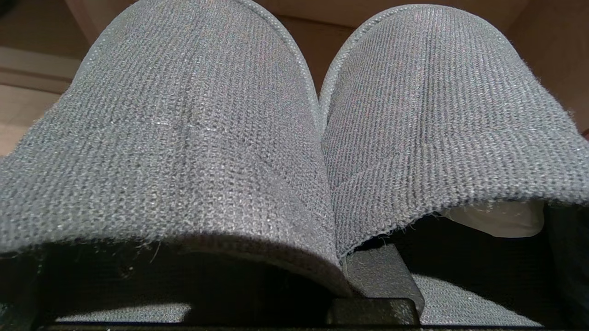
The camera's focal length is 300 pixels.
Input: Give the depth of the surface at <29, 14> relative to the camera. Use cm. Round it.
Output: 86 cm
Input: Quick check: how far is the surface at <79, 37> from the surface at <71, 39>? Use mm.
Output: 21 mm
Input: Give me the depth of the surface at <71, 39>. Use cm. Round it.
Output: 83 cm
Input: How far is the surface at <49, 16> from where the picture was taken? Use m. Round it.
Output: 0.87 m
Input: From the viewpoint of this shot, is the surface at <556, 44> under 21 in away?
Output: No
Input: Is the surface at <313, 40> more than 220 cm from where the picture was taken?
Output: No
